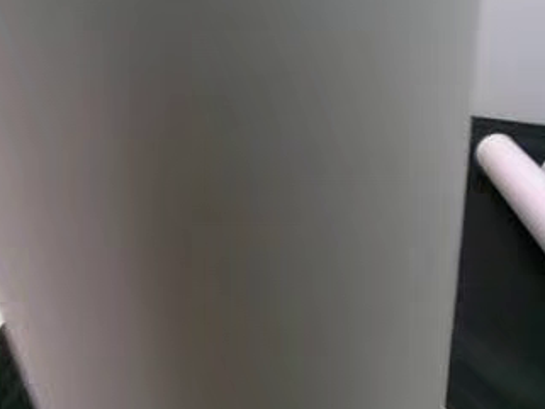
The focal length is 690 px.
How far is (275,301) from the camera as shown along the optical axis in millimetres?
51

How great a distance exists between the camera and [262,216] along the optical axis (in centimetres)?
4.8

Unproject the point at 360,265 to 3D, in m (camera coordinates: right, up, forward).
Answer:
(0.007, -0.005, 0.051)

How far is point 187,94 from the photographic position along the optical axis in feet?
0.148

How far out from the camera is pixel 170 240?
50 mm

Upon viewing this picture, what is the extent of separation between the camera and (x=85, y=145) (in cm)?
4.7

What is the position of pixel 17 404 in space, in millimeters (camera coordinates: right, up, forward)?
(-24, -19, 65)

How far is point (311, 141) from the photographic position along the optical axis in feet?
0.152

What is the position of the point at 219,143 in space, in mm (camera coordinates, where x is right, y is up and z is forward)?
(-3, 4, 46)

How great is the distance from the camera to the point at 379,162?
0.049 meters

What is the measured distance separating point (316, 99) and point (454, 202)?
18 millimetres

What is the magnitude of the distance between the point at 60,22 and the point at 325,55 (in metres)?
0.017

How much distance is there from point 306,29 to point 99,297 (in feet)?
0.084

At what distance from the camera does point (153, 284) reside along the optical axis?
0.051m

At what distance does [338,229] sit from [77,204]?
0.019 m

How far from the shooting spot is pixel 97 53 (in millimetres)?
45
